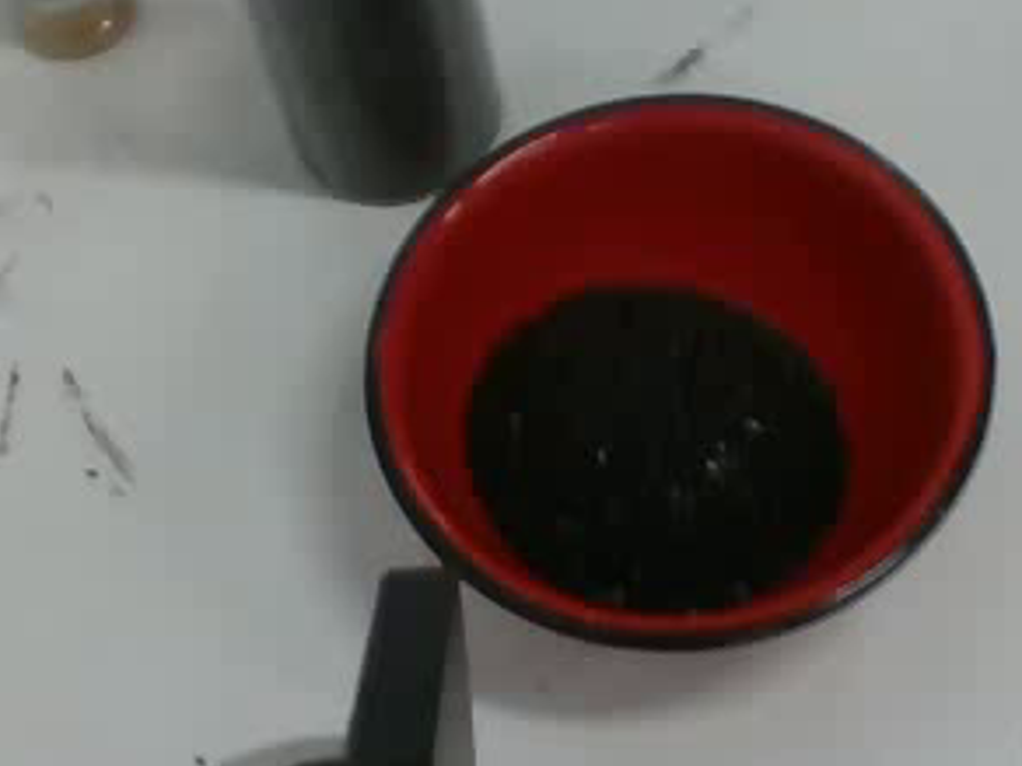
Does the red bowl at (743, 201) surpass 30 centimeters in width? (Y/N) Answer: N
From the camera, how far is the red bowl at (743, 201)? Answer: 22.2 inches
